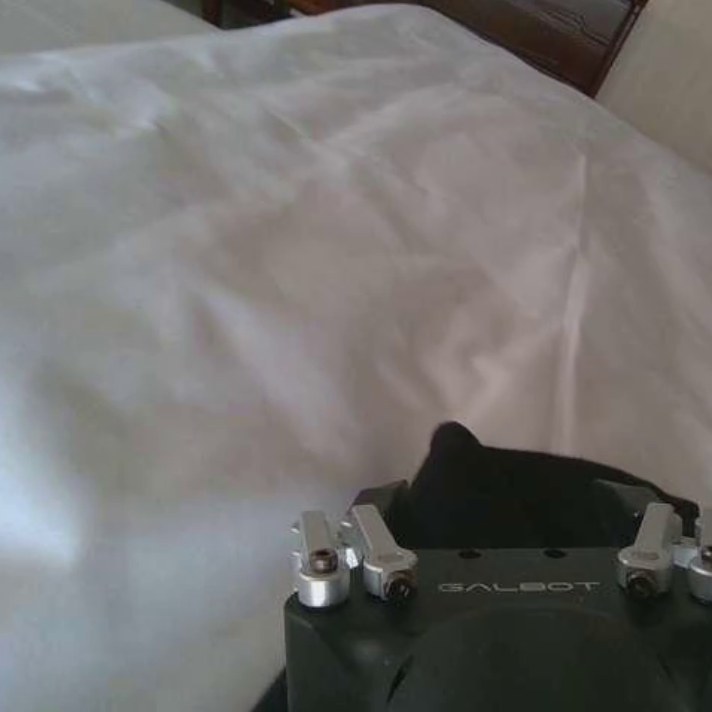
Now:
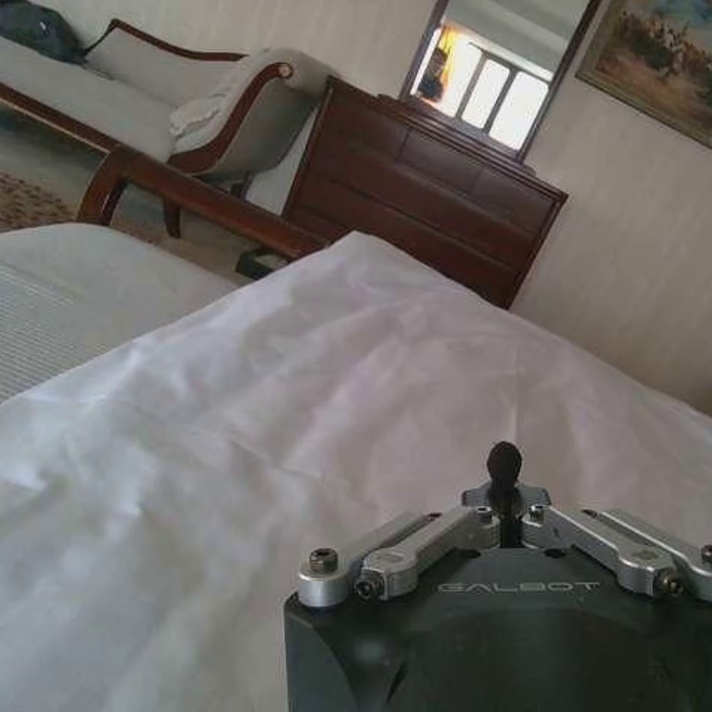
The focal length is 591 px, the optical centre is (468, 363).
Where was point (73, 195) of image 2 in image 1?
out of view
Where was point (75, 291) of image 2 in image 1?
[102, 35]
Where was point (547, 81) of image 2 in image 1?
out of view
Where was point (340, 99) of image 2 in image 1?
out of view
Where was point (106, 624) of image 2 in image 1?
[111, 195]
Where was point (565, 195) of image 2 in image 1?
[645, 0]
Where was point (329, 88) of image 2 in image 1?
out of view
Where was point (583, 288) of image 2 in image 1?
[656, 118]
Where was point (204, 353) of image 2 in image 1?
[234, 47]
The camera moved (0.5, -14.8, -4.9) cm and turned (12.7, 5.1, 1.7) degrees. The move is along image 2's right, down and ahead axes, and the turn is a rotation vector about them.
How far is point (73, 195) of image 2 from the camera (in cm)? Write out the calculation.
In image 1: out of view, so can't triangulate
Estimated depth ≈ 231.9 cm
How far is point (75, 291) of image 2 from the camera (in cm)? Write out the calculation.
In image 1: (102, 35)
Lens distortion: small
Corrected for the turn = (102, 35) rotated by (-12.7, -5.1, -1.7) degrees = (55, 187)
Disparity in y = 187 - 291 = -104 px
Pixels from centre = 187 - 363 = -176 px
Depth = (focal length · move down - pixels from centre · move ahead) / disparity = (591 · (-14.8) - (-176) · (-4.9)) / (-104) = (-8746.8 - 862.4) / (-104) = -9609.2 / (-104) = 92.4 cm
